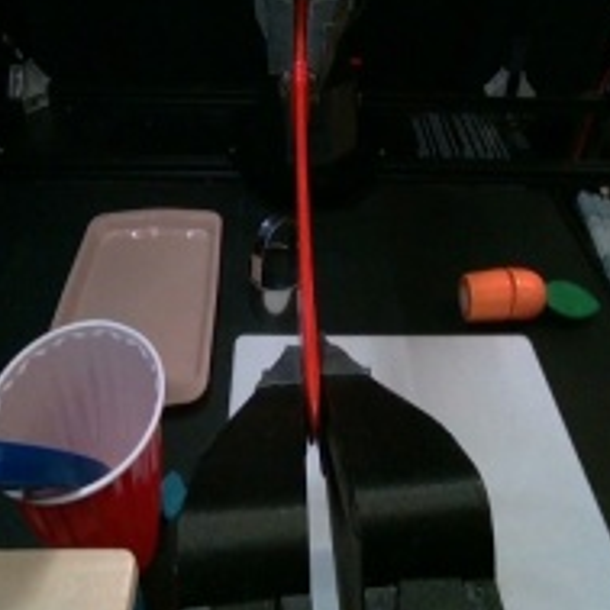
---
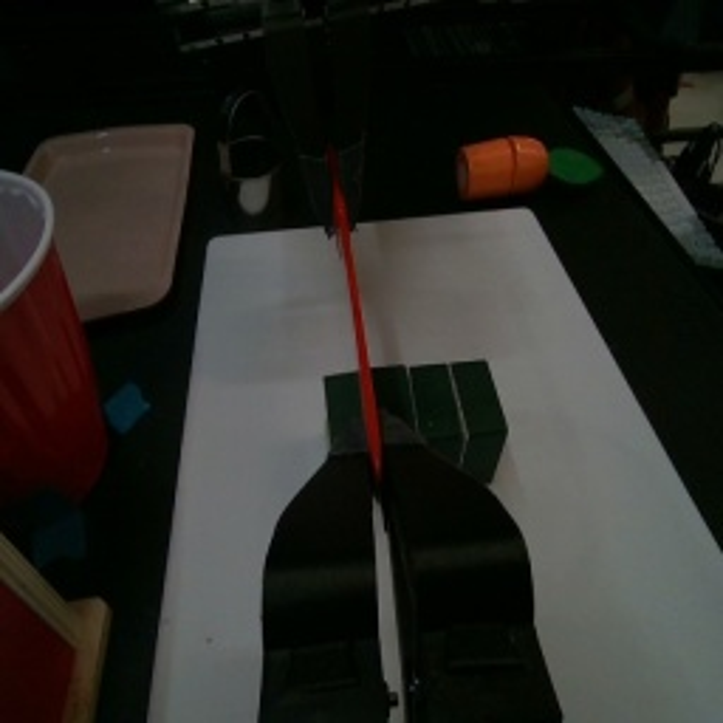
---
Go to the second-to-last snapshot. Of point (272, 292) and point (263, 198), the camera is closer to point (272, 292).
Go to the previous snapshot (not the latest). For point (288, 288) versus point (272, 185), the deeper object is point (272, 185).
